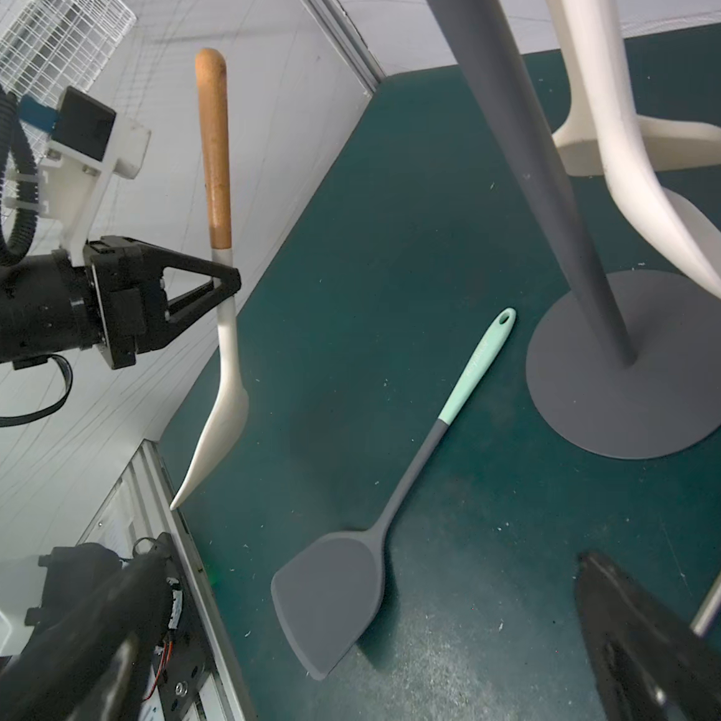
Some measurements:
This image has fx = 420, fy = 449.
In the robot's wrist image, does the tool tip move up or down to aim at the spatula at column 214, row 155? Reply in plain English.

Up, as the camera sees it.

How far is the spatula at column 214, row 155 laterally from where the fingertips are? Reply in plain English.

Estimate: 99 millimetres to the left.

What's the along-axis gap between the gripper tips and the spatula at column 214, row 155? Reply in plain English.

229 millimetres more.

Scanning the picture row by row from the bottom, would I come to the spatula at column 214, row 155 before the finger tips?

No.

